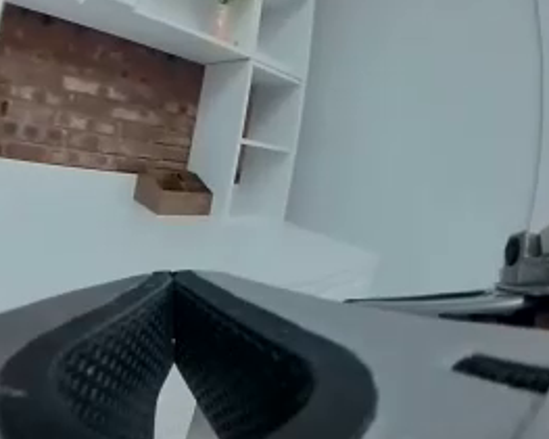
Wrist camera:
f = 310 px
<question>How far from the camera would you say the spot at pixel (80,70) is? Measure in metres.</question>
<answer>0.753 metres.</answer>
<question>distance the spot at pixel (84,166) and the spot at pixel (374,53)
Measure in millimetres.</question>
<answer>1235 millimetres.</answer>
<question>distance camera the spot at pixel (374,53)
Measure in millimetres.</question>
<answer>1254 millimetres.</answer>
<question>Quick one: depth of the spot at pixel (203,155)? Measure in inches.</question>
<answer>40.9 inches.</answer>
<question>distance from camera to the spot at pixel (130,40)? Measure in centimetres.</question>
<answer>84.7 centimetres.</answer>
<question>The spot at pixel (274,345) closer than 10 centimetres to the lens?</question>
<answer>Yes.</answer>
